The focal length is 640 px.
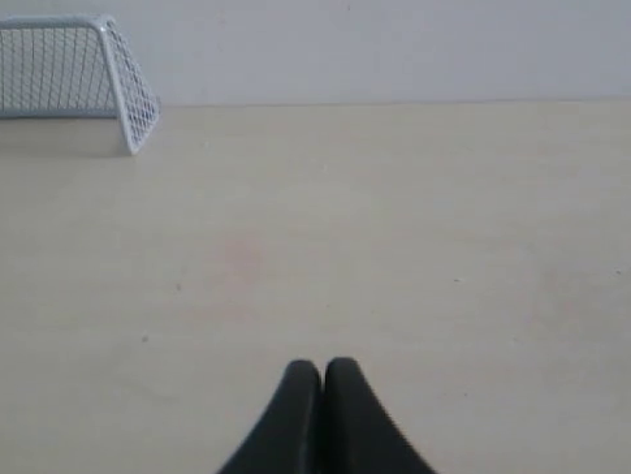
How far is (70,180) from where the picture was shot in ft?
1.86

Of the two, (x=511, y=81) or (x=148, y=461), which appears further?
(x=511, y=81)

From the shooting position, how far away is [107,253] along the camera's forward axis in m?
0.47

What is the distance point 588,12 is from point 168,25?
15.89 inches

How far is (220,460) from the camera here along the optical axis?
0.32 m

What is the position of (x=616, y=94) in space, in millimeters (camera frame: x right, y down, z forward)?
(303, -144, 645)

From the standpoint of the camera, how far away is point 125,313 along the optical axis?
0.41 metres

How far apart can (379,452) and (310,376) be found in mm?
26

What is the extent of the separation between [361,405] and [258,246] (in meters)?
0.38

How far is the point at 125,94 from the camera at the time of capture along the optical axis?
581 mm

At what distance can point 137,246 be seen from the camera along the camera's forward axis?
1.563 ft

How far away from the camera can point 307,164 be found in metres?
0.57

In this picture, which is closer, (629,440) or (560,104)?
(629,440)

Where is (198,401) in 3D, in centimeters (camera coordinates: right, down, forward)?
(-6.3, 8.9, 35.0)

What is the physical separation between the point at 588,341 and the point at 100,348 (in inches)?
11.31

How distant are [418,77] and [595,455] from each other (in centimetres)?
43.6

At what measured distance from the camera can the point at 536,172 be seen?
53.5 cm

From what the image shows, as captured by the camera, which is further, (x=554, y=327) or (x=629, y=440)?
(x=554, y=327)

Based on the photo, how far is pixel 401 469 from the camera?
8.0cm

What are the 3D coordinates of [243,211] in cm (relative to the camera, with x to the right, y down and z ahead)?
(-5.7, -2.0, 50.9)

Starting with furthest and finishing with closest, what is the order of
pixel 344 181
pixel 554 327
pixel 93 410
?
pixel 344 181 > pixel 554 327 > pixel 93 410

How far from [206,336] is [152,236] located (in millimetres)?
126

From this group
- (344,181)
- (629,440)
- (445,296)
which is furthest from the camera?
(344,181)
